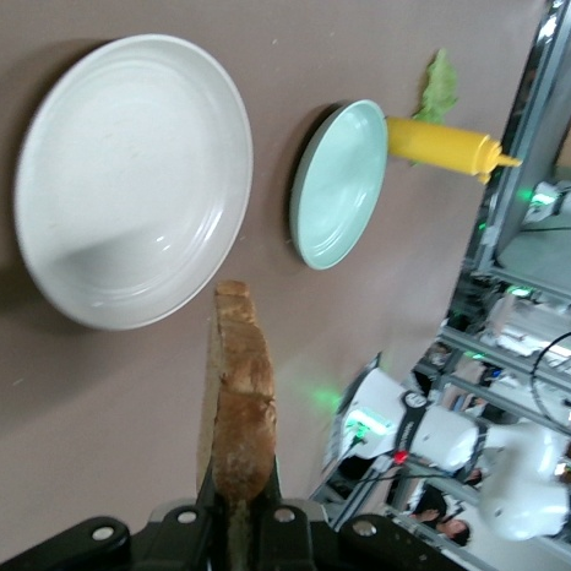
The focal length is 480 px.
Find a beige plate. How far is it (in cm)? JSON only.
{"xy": [123, 184], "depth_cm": 31.6}
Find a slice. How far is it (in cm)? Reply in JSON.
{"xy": [242, 411], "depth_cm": 13.8}
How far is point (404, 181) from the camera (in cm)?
78.9
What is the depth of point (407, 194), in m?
0.816
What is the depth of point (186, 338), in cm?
45.3
